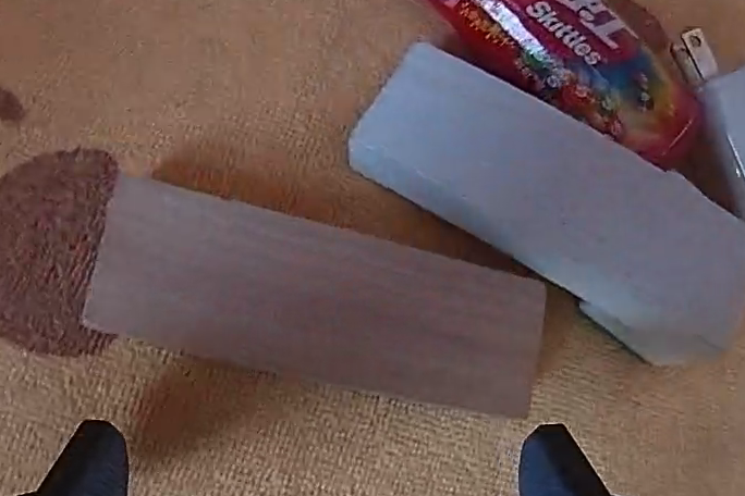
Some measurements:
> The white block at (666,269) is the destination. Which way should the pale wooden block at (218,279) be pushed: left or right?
right
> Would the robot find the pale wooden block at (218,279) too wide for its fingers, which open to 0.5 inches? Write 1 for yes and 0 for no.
1
